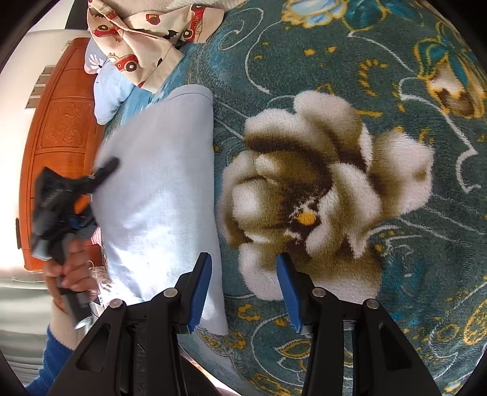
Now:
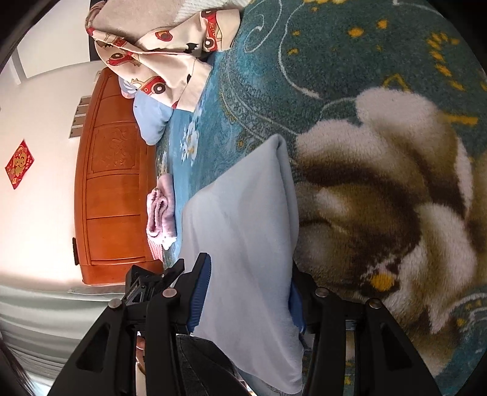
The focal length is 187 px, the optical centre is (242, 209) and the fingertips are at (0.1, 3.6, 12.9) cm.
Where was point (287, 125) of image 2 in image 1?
[240, 111]
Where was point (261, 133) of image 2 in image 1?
[217, 115]
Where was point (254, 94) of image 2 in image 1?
[218, 84]
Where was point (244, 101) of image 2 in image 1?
[207, 89]
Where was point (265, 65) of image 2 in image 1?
[233, 63]
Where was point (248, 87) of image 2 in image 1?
[213, 78]
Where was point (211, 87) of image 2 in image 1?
[179, 73]
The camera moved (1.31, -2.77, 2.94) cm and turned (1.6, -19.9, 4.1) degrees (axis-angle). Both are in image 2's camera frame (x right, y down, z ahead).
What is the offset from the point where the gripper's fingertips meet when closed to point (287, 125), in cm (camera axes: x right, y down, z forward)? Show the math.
Same point in image 1: (240, 111)
Lens distortion: too large to triangulate
Depth by eye ~ 11.2 cm
Right of the camera ~ 2.9 cm
Down from the camera ~ -5.5 cm
From the fingertips = (right, down, depth) - fingertips = (2.9, -5.5, 11.2) - (0.1, 3.6, 12.9) = (2.8, -9.1, -1.7) cm
Between the fingers? no
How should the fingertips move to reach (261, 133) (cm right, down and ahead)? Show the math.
Same point in image 1: (217, 115)
Lens distortion: too large to triangulate
Depth by eye ~ 13.9 cm
Right of the camera ~ 1.5 cm
Down from the camera ~ -5.9 cm
From the fingertips = (right, down, depth) - fingertips = (1.5, -5.9, 13.9) - (0.1, 3.6, 12.9) = (1.4, -9.5, 1.0) cm
Between the fingers? no
